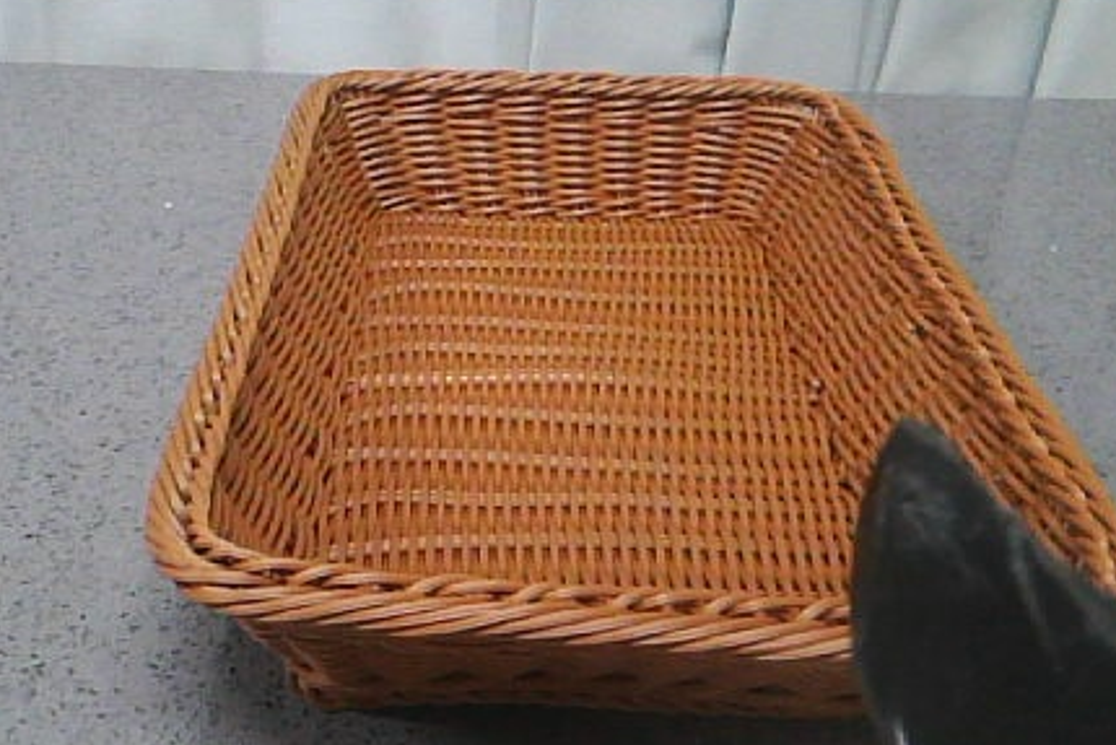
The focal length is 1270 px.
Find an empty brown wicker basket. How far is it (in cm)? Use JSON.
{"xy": [600, 606], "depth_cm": 28.8}
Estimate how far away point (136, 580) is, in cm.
38.5
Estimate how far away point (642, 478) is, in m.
0.42
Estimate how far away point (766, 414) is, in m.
0.45
